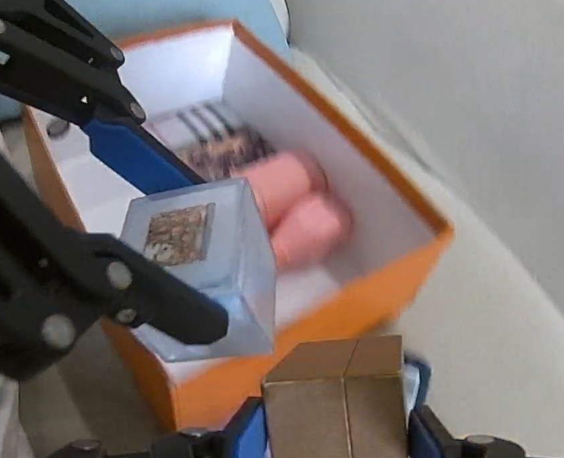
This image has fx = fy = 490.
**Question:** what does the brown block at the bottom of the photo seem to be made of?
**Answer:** cardboard, it looks like

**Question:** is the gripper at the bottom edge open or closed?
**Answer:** closed on an object

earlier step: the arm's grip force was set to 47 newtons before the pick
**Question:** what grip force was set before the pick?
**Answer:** the grip force was set to 47 newtons.

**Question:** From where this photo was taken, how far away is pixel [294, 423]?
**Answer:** around 4.7 in

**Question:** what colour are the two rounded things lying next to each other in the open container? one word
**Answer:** pink

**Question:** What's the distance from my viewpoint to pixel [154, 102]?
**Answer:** around 17.9 in

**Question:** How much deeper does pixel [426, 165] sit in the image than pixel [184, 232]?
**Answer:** around 16.2 in

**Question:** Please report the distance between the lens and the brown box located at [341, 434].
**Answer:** around 4.6 in

